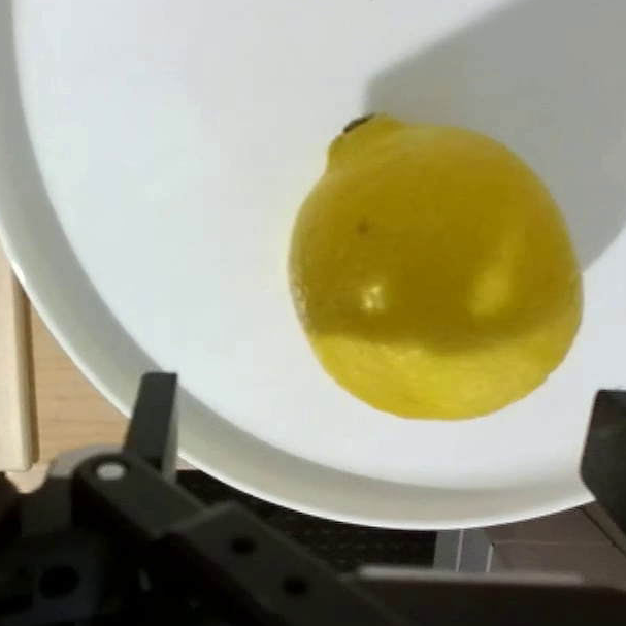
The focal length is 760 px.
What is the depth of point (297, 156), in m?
0.203
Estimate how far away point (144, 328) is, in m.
0.215
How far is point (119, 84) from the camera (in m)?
0.194
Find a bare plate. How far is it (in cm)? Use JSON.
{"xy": [171, 152], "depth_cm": 20.0}
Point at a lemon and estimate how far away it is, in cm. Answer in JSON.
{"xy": [435, 275], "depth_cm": 15.4}
